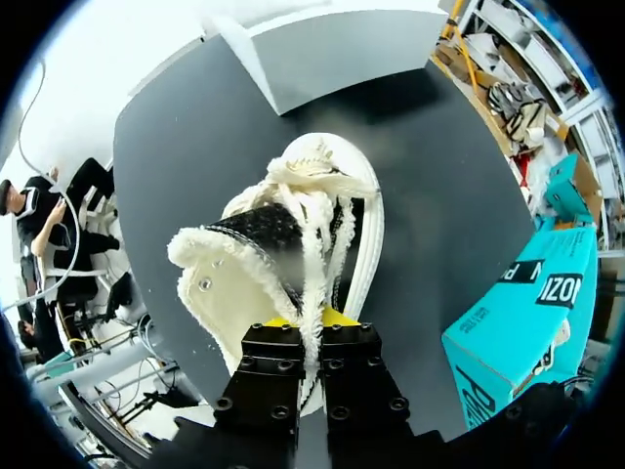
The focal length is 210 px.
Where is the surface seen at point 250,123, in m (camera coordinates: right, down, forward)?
(-0.092, -0.156, 0.259)

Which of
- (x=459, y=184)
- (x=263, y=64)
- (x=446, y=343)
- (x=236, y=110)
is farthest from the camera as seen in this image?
(x=236, y=110)

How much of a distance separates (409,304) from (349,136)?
0.23 metres

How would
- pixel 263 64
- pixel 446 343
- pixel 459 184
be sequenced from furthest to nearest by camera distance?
1. pixel 459 184
2. pixel 446 343
3. pixel 263 64

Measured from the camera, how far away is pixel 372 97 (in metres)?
0.25

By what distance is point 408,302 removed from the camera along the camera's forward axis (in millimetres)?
230

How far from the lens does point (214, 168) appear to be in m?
0.26

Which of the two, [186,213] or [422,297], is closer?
[422,297]

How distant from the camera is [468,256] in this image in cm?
22.7

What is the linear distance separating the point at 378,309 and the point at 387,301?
0.047ft

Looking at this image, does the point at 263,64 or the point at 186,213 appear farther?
the point at 186,213

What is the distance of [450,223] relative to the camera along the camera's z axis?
9.16 inches

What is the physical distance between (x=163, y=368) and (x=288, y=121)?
3.759 feet

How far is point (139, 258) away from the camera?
25.7 cm

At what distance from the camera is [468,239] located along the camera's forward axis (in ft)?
0.75

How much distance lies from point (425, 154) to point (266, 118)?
9.02 inches

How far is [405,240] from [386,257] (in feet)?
0.11

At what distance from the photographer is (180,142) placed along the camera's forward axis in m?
0.27

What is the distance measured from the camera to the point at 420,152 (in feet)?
0.79

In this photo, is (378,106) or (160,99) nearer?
(378,106)

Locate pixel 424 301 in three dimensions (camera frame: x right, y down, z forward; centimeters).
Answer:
(14.2, 8.9, 22.8)

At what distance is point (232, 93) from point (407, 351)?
18.54 inches

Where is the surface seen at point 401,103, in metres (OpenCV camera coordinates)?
(0.133, -0.195, 0.248)
